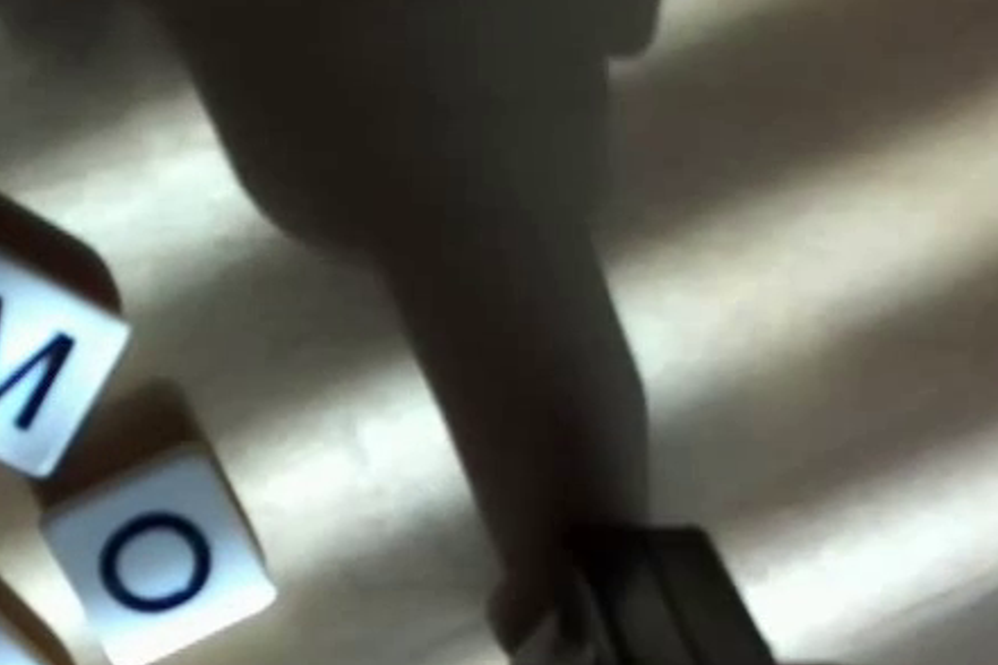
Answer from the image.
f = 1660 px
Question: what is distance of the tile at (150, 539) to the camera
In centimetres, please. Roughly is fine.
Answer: 17

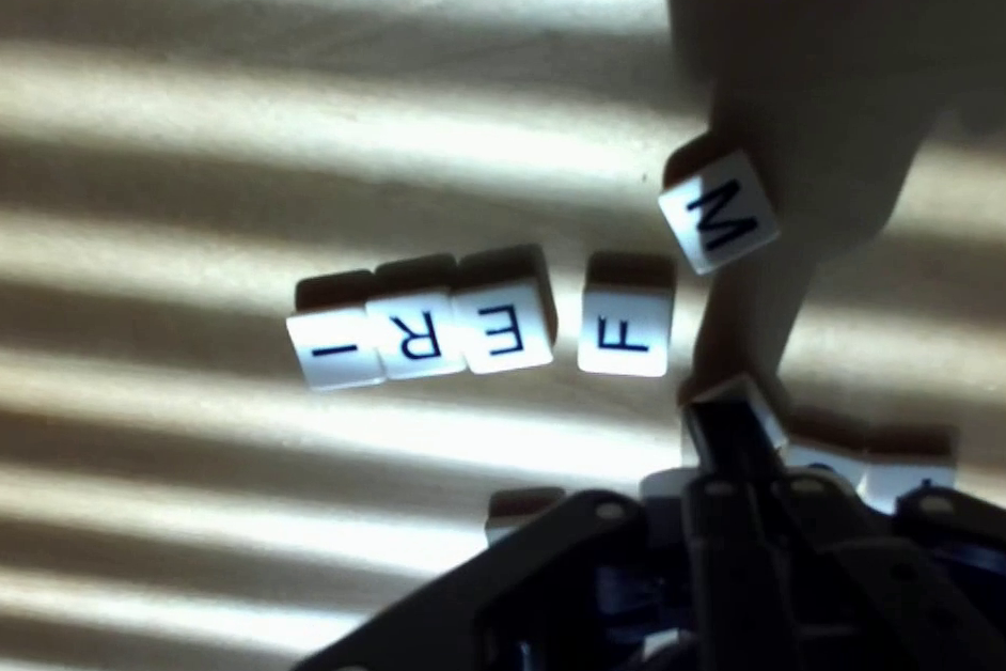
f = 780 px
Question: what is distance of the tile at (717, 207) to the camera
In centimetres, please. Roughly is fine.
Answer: 15

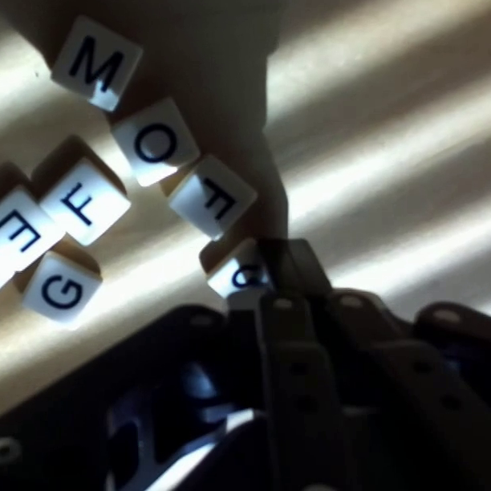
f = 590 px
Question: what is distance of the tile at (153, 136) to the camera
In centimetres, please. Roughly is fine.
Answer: 16

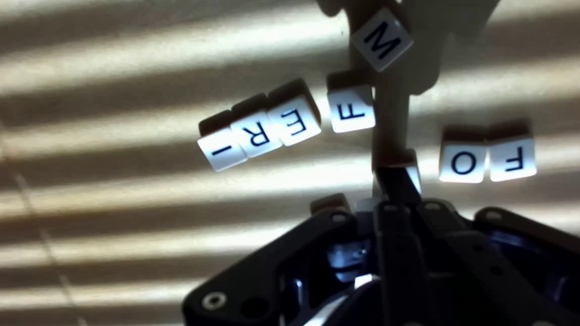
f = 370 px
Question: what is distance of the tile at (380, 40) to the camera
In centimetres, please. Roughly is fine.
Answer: 15

